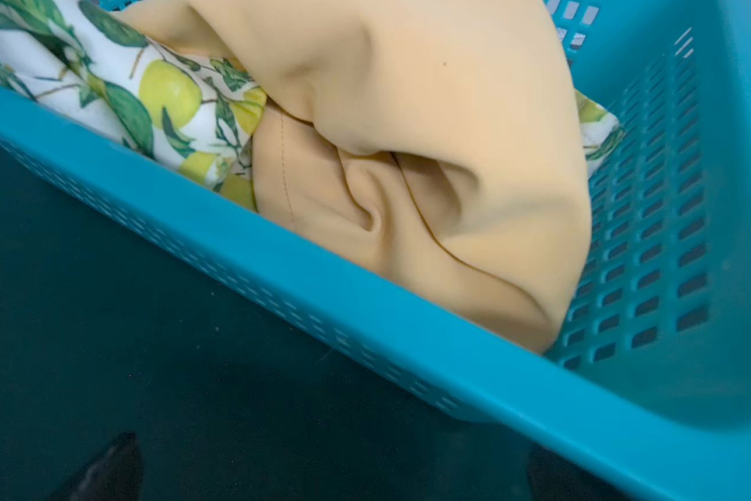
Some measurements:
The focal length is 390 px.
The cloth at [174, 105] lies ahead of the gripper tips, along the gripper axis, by three inches.
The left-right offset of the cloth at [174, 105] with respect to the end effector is two inches left.
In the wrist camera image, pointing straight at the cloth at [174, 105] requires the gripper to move up.
